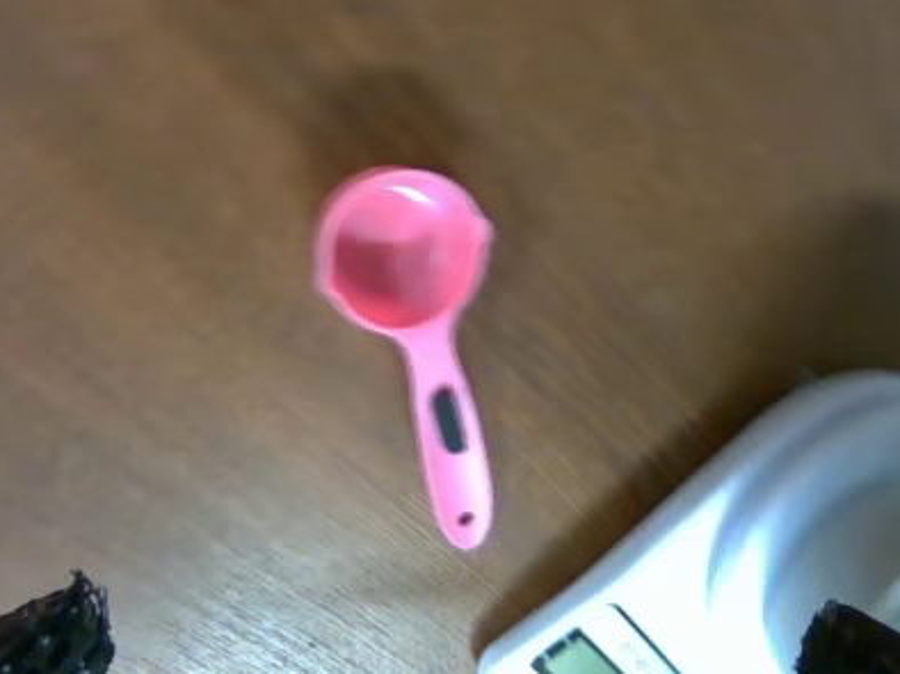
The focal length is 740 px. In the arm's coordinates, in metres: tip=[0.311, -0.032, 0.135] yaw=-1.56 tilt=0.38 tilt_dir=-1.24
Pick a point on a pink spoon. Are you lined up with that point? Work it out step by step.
Pink spoon: pixel (403, 227)
Where the gripper would land: (292, 334)
Offset right in the image ≈ 0.032 m
Offset up in the image ≈ 0.032 m
Image right, in the arm's axes = (cos(yaw), sin(yaw)) = (cos(-1.56), sin(-1.56)) = (0.011, -1.000)
Image up, in the arm's axes = (-sin(yaw), cos(yaw)) = (1.000, 0.011)
Move = offset right × image right + offset up × image up = 0.032 × (0.011, -1.000) + 0.032 × (1.000, 0.011) = (0.032, -0.032) m
Target = tip + move = (0.311, -0.032) + (0.032, -0.032) = (0.343, -0.064) m
Distance to move = √(0.032² + (-0.032)²) = 0.045 m
Lined up (within 0.02 m)? 0.045 ≥ 0.02, so no
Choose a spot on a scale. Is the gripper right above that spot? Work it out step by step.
Scale: pixel (844, 508)
Where the gripper would land: (292, 334)
Offset right in the image ≈ 0.189 m
Offset up in the image ≈ -0.073 m
Image right, in the arm's axes = (cos(yaw), sin(yaw)) = (cos(-1.56), sin(-1.56)) = (0.011, -1.000)
Image up, in the arm's axes = (-sin(yaw), cos(yaw)) = (1.000, 0.011)
Move = offset right × image right + offset up × image up = 0.189 × (0.011, -1.000) + (-0.073) × (1.000, 0.011) = (-0.071, -0.190) m
Target = tip + move = (0.311, -0.032) + (-0.071, -0.190) = (0.240, -0.222) m
Distance to move = √((-0.071)² + (-0.190)²) = 0.203 m
Lined up (within 0.02 m)? 0.203 ≥ 0.02, so no
